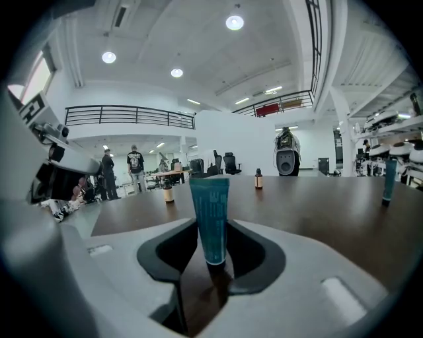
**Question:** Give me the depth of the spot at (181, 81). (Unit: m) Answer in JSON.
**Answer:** {"result_m": 4.37}

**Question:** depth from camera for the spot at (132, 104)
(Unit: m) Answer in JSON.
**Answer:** {"result_m": 3.12}

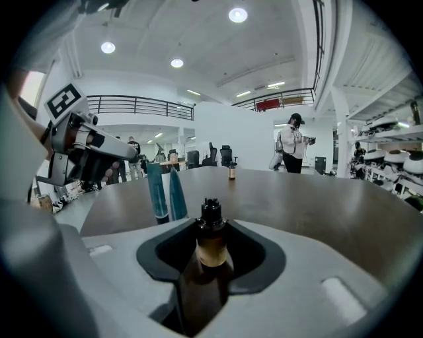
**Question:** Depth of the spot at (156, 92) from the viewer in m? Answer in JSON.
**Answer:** {"result_m": 3.70}

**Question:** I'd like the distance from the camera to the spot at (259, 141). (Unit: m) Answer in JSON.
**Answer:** {"result_m": 3.29}

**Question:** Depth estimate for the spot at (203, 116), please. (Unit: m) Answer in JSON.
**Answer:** {"result_m": 4.55}

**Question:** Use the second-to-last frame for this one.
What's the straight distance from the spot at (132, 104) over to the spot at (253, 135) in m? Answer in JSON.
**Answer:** {"result_m": 5.18}

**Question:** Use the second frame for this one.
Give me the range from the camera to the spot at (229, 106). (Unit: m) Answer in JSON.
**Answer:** {"result_m": 3.66}

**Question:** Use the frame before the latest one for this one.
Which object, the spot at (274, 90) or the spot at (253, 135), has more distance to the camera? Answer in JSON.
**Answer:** {"result": "spot at (274, 90)"}

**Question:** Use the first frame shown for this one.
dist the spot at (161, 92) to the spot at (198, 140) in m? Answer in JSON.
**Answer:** {"result_m": 3.25}

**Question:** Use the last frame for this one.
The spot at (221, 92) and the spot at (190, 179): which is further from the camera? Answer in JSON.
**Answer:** {"result": "spot at (221, 92)"}

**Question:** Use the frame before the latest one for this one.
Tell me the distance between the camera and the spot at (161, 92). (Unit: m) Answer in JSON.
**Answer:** {"result_m": 4.01}

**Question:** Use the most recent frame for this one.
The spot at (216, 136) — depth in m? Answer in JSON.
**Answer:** {"result_m": 4.32}

